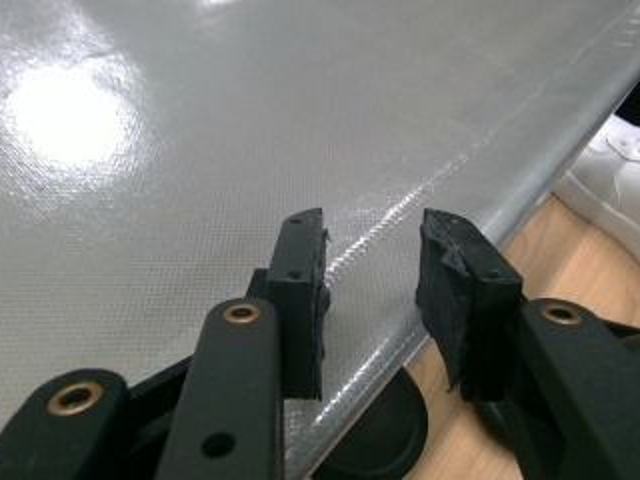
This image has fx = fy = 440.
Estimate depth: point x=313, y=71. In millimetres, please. Estimated at 184 millimetres.
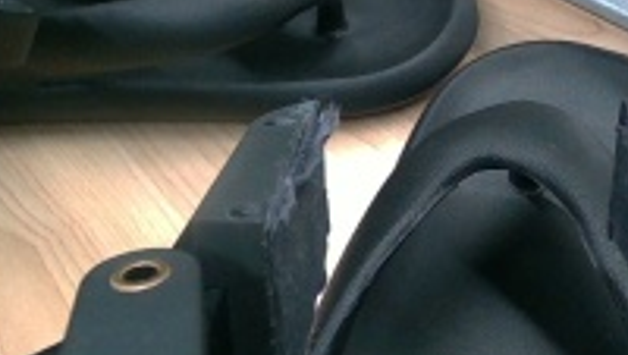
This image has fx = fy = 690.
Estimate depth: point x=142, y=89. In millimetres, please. Estimated at 269 millimetres.
